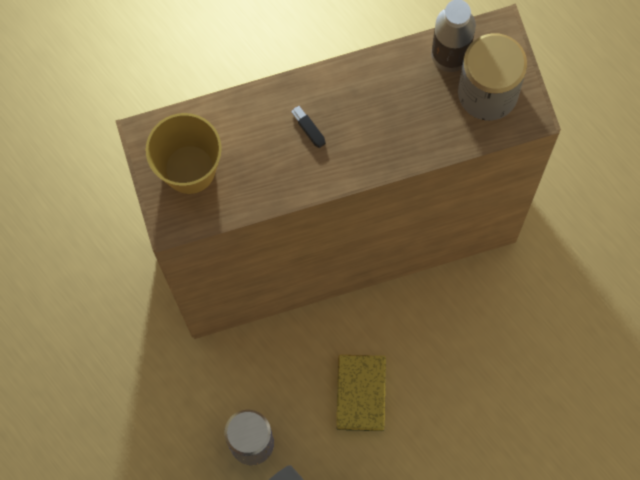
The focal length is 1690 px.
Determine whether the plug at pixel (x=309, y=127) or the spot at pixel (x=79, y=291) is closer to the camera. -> the plug at pixel (x=309, y=127)
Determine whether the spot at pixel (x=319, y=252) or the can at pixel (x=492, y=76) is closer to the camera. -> the can at pixel (x=492, y=76)
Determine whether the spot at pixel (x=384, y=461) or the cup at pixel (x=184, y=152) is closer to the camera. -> the cup at pixel (x=184, y=152)
